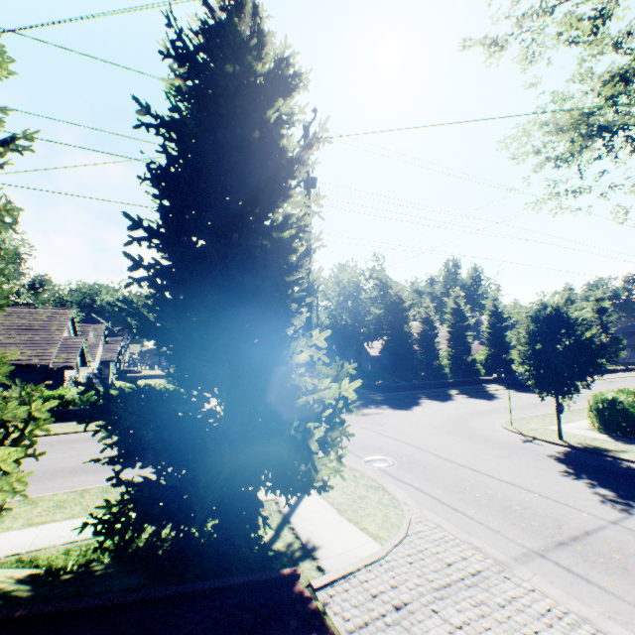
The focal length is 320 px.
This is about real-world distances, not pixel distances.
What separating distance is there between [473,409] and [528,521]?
586 inches

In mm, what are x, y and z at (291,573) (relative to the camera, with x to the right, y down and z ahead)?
(-464, 4522, 5598)

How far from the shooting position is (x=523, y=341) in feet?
46.0

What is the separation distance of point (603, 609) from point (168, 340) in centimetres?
812

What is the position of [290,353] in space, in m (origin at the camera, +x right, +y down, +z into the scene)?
(-0.42, 0.56, 4.95)

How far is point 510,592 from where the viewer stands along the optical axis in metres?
5.21

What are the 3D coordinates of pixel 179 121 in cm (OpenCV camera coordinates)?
(-245, -347, 562)

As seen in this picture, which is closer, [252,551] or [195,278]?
[252,551]

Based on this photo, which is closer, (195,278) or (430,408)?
(195,278)

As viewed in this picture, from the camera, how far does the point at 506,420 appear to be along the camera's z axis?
17.4 meters

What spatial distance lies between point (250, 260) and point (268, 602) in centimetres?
573

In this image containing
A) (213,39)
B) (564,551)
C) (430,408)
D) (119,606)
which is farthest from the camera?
(430,408)

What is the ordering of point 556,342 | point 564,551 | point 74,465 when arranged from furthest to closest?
point 556,342 > point 74,465 > point 564,551

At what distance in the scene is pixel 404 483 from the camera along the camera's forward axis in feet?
31.5

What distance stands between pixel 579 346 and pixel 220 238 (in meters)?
14.1

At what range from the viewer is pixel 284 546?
6.52 m

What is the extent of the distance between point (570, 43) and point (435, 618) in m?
22.0

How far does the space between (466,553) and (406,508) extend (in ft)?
6.47

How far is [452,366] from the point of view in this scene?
113ft

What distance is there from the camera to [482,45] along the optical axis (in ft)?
50.6

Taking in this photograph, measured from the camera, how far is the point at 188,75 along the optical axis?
21.3ft

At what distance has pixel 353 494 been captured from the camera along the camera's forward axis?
872 cm

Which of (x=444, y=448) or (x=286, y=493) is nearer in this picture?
(x=286, y=493)
